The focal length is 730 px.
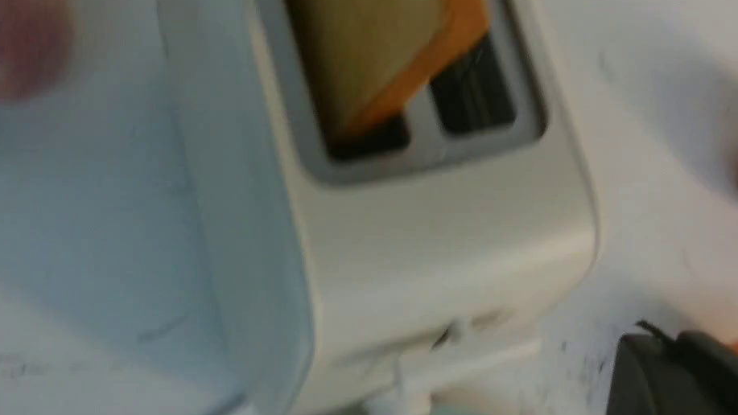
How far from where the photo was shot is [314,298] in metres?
0.22

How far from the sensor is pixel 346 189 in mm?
231

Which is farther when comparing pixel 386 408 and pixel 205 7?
pixel 386 408

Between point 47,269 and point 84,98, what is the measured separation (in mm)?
96

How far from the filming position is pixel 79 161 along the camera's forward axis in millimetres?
384

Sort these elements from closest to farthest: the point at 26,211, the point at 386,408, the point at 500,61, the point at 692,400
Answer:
the point at 692,400, the point at 500,61, the point at 386,408, the point at 26,211

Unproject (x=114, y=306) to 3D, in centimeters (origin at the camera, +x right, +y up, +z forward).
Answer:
(-12.6, -4.9, 36.4)

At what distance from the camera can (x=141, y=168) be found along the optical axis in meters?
0.39

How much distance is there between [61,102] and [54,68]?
32 millimetres

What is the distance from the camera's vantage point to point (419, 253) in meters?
0.23

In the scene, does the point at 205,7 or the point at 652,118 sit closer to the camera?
the point at 205,7

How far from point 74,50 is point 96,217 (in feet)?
0.32

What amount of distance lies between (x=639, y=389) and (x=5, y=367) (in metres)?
0.32

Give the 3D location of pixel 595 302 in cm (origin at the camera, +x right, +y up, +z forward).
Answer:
(13.8, -5.7, 44.0)

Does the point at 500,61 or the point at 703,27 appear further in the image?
the point at 703,27

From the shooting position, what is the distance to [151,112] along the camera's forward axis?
15.86 inches

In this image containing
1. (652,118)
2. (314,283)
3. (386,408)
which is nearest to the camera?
(314,283)

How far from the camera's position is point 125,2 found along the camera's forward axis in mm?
419

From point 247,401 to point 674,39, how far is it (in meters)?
0.39

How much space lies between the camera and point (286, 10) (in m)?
0.26

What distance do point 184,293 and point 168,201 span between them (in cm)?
5.1

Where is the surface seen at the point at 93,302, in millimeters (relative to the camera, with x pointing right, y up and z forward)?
(-135, -47, 362)

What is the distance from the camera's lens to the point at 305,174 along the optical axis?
230 mm
